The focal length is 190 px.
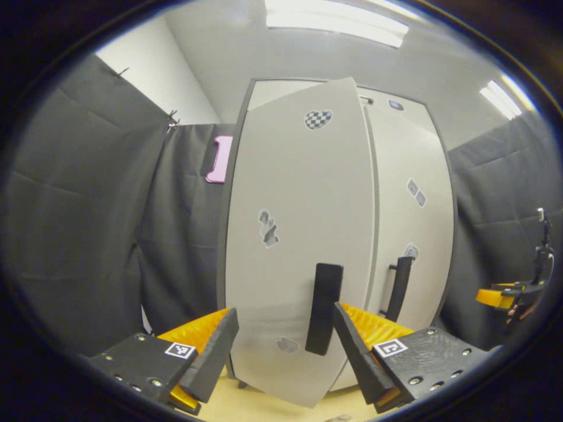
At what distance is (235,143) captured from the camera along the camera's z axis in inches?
14.94

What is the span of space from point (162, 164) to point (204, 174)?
0.29m

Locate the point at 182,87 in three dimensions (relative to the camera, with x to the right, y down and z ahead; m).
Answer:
(-1.043, -1.480, 1.342)

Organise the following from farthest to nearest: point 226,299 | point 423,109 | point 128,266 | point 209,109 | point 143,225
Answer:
point 209,109
point 143,225
point 128,266
point 423,109
point 226,299

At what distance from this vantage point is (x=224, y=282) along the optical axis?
33.9 centimetres

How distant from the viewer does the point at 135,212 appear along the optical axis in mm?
744

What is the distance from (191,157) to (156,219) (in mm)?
437

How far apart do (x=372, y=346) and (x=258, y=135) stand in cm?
39.9

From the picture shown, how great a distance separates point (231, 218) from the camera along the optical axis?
35.3 cm

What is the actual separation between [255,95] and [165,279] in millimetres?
953

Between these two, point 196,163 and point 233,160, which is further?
point 196,163

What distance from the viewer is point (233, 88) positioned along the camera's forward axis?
1.82 meters

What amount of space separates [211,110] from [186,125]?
1.49 metres

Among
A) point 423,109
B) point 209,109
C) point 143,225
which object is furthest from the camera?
point 209,109

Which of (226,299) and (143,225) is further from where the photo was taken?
(143,225)

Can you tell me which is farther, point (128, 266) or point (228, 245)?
point (128, 266)

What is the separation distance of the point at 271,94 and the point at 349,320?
1.803ft

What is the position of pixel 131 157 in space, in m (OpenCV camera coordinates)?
(-0.782, -0.317, 0.706)

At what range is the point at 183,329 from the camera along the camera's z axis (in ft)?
0.29

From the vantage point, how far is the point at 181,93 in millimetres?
1364

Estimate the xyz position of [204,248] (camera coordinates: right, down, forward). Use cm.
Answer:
(-36.5, 20.0, 82.5)

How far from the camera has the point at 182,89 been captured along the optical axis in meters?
1.36

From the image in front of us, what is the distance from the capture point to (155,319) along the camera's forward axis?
66.2 cm
